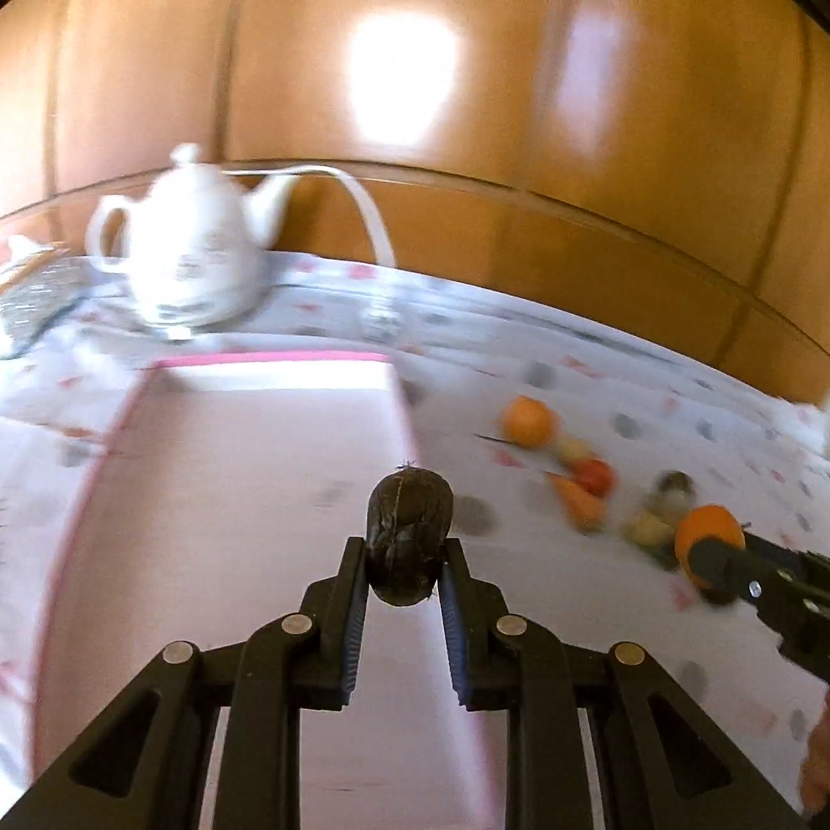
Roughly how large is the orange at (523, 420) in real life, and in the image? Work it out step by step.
Real span ≈ 4.1 cm
Opposite edges: (504, 411), (554, 435)
Span in the image = √((554 - 504)² + (435 - 411)²) = 55 px
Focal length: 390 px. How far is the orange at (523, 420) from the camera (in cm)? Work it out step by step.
Distance = focal length × real span / span in the image = 390 × 4.1 / 55 = 29.1 cm
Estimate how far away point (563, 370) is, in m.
0.346
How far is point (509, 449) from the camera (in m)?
0.281
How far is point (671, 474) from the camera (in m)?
0.256
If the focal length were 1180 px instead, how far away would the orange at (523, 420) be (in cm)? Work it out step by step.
Distance = focal length × real span / span in the image = 1180 × 4.1 / 55 = 88.0 cm
